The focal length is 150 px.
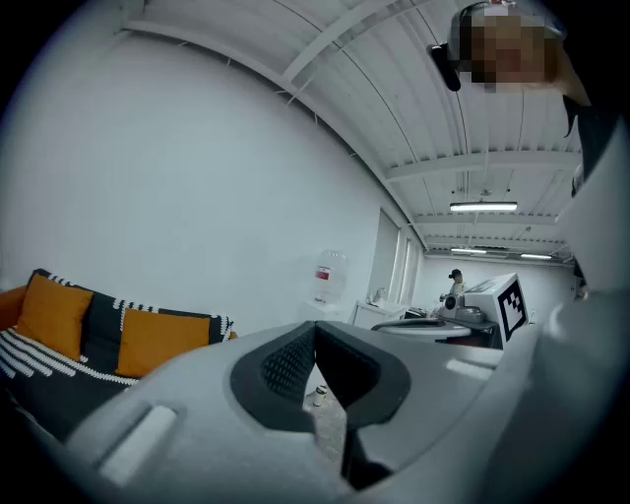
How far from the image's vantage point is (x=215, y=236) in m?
0.91

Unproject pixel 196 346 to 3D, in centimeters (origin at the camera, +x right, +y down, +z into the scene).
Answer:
(-65.2, 52.2, 62.3)

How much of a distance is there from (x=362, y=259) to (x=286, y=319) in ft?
4.52

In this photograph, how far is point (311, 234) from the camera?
149.3 cm

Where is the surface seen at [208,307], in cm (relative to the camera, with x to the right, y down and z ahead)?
(-72.9, 38.2, 87.5)

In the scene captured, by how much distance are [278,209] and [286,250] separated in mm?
371

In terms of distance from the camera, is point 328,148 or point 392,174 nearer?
point 328,148

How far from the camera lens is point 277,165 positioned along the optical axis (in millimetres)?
1193

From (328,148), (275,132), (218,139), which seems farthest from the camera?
(328,148)

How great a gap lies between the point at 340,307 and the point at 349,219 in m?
1.16

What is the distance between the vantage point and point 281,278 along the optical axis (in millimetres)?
1279

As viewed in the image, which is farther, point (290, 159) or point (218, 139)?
point (290, 159)

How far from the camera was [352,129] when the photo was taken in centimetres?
165.8

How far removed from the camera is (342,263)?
4.365ft

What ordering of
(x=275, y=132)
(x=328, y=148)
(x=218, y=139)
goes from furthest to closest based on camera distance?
(x=328, y=148)
(x=275, y=132)
(x=218, y=139)

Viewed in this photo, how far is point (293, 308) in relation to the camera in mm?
1375

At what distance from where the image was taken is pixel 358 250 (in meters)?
2.06

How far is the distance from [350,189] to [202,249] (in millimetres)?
1852

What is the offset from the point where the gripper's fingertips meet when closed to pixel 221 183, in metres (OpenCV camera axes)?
(-0.658, -0.547, 0.800)

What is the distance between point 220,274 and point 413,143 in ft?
9.11

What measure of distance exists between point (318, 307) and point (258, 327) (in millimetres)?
540

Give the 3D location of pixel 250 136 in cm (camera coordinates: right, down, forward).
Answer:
(-51.8, -96.5, 99.3)

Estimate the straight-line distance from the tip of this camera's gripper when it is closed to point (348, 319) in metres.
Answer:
2.13

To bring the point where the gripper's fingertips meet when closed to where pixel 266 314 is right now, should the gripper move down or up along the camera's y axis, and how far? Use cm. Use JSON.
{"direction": "down", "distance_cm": 47.7}

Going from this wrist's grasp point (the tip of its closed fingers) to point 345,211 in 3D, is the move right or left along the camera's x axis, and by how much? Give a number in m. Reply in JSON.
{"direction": "right", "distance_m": 0.398}

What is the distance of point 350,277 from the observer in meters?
1.94

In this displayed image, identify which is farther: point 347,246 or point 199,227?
point 347,246
